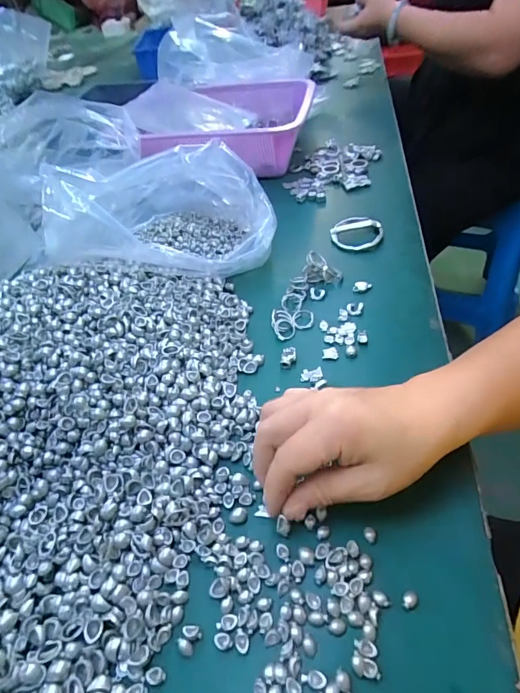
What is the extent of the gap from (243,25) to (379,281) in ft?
2.269

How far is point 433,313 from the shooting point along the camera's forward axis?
1.301 ft

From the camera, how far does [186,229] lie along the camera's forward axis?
0.521 metres

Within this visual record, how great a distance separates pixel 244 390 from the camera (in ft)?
1.195

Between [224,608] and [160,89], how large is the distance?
0.794 metres

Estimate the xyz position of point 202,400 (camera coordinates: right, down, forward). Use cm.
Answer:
(-4.6, 4.4, 34.1)

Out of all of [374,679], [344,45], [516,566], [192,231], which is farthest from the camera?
[344,45]

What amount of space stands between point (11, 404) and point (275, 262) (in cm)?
31.0

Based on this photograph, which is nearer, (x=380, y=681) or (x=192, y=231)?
(x=380, y=681)

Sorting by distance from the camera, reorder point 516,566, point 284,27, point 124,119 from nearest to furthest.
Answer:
1. point 516,566
2. point 124,119
3. point 284,27

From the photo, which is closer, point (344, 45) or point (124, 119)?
point (124, 119)

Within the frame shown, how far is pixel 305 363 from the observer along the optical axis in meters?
0.376

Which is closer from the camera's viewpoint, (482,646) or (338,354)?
(482,646)

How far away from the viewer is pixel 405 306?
40.9 cm

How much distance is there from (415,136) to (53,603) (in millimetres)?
953

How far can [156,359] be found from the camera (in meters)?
0.361

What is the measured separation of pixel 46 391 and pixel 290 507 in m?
0.218

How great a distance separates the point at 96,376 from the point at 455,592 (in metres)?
0.293

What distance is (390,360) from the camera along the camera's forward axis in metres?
0.374

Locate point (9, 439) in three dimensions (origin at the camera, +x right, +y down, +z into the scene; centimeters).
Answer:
(-19.3, 7.2, 32.7)

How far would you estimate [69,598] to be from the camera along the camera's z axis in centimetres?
25.4

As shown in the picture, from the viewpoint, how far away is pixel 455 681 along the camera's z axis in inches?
8.59

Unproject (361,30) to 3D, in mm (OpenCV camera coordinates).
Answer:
(178, -555, 747)
